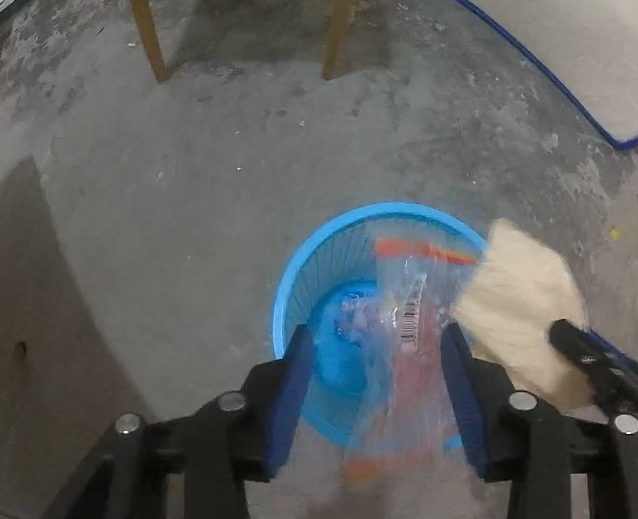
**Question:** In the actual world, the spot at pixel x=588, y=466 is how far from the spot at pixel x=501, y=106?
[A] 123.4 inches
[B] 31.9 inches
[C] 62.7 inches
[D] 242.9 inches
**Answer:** [B] 31.9 inches

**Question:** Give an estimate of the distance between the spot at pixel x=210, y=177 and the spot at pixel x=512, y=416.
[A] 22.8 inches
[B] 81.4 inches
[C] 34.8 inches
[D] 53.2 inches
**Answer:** [A] 22.8 inches

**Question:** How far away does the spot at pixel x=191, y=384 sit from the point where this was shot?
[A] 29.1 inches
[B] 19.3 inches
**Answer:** [B] 19.3 inches

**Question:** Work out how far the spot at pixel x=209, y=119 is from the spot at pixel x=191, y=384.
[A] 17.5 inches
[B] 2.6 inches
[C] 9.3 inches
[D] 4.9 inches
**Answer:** [A] 17.5 inches

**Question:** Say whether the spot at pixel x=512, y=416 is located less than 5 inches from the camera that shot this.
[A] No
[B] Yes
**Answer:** [B] Yes

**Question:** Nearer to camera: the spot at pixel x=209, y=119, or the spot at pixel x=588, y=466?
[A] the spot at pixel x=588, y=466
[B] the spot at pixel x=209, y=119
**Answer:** [A] the spot at pixel x=588, y=466

